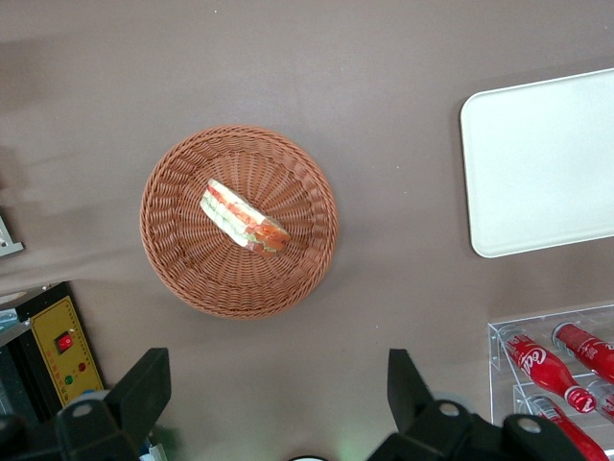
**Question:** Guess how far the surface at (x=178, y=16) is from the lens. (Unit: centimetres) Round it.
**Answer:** Maybe 54 centimetres.

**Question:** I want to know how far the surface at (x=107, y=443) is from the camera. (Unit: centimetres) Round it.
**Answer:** 9 centimetres, roughly.

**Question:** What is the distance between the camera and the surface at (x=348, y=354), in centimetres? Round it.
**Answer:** Depth: 66 centimetres.

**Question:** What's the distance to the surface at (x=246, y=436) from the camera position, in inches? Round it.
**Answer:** Around 27 inches.

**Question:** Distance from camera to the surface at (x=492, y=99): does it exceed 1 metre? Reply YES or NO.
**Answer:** NO.

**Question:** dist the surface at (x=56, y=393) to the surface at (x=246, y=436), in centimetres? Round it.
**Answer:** Looks like 33 centimetres.

